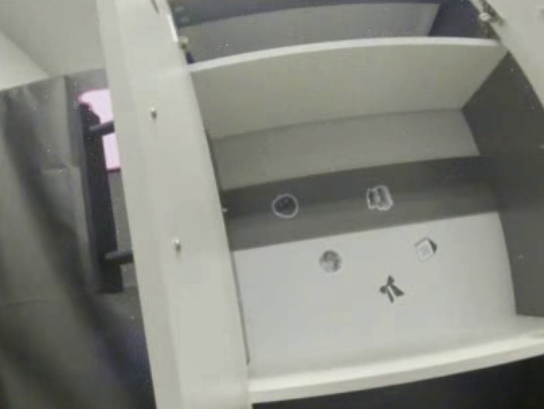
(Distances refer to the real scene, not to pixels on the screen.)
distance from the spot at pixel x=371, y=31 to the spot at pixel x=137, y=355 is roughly 103.5 cm
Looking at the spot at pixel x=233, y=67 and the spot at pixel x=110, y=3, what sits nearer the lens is the spot at pixel x=110, y=3.
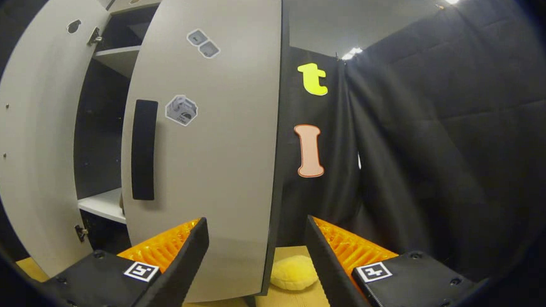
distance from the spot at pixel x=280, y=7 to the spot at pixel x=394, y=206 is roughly 96.1 cm
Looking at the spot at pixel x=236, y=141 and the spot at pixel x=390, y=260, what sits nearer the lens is the spot at pixel x=390, y=260.
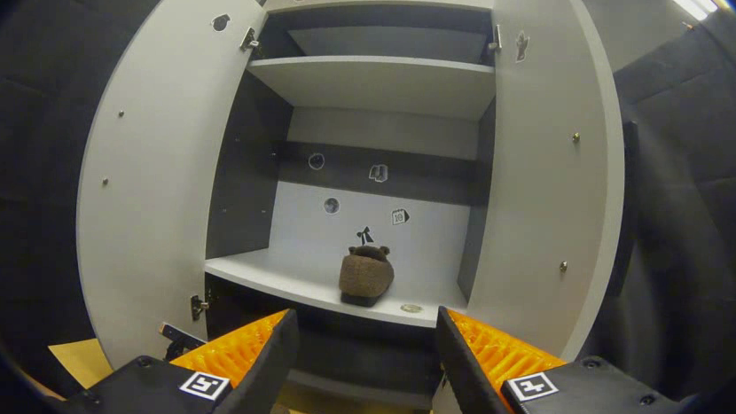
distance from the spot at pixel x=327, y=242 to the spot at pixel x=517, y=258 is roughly 50.8 cm
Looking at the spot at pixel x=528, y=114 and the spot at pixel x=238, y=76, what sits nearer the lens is the spot at pixel x=528, y=114.
